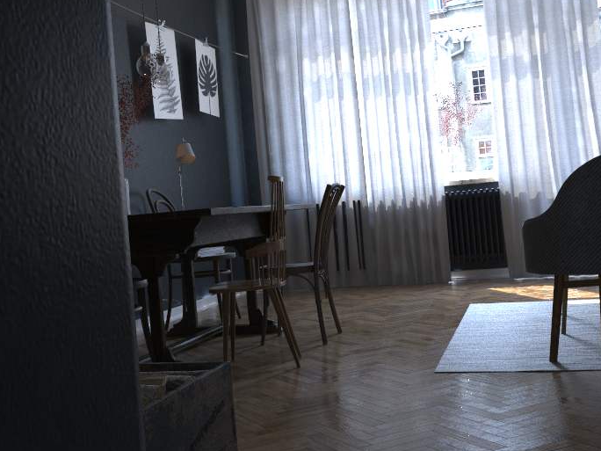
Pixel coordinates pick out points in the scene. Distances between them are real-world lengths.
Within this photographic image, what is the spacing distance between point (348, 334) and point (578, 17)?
352 centimetres

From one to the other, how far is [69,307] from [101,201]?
192 millimetres

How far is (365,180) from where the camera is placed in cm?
666

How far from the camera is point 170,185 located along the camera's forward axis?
5.63m

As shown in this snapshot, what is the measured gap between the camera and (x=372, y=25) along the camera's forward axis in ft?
21.6

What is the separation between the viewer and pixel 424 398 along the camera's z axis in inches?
108

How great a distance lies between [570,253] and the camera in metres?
3.00

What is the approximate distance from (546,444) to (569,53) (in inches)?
185

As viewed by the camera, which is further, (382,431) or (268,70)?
(268,70)

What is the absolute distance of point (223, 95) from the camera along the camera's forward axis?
6782 millimetres

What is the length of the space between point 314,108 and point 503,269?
208cm

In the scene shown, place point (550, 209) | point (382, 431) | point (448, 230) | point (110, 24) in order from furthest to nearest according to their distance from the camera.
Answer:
point (448, 230) > point (550, 209) > point (382, 431) > point (110, 24)

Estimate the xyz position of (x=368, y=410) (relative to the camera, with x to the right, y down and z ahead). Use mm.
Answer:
(225, 615, 2625)

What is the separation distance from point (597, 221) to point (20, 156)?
2401 mm

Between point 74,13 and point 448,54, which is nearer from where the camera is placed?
point 74,13

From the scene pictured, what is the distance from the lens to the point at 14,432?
1.00 m

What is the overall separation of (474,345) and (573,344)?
419 mm

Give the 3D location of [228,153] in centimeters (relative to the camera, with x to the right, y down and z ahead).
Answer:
(-63, -63, 680)

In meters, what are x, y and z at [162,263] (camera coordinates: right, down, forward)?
(-0.60, 0.16, 3.35)

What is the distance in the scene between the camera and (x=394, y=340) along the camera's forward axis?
3939mm

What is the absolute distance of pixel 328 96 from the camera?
6.74m

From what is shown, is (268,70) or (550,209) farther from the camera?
(268,70)

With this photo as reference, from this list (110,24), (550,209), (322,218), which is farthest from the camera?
(322,218)
